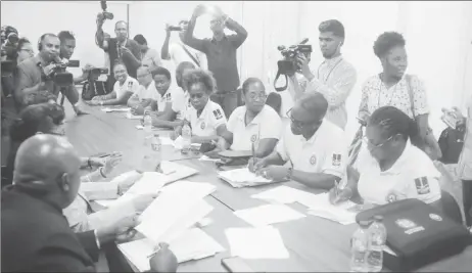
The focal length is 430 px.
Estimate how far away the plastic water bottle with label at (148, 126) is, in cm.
390.1
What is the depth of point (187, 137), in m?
3.316
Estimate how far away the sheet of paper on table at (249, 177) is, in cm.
228.5
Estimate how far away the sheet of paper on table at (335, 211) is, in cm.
188.8
